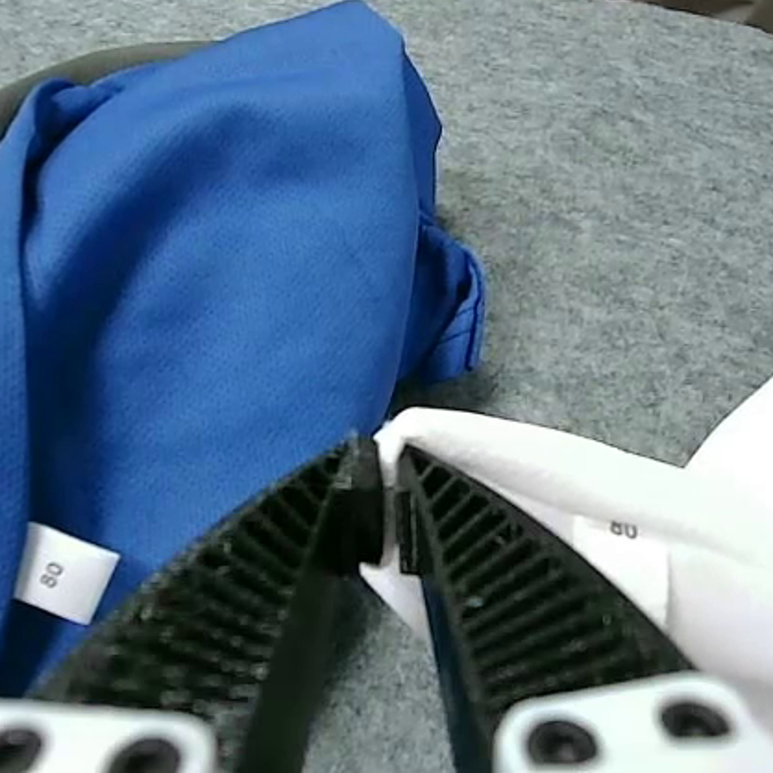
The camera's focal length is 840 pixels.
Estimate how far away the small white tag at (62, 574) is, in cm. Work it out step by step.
Actual size ≈ 1.7 cm
Endpoints: (22, 559), (103, 591)
Apparent size = √((103 − 22)² + (591 − 559)²) = 87 px
Depth = focal length × actual size / apparent size = 840 × 1.7 / 87 = 16.4 cm
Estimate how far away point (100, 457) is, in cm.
18.0
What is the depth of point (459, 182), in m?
0.301
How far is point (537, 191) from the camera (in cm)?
29.2
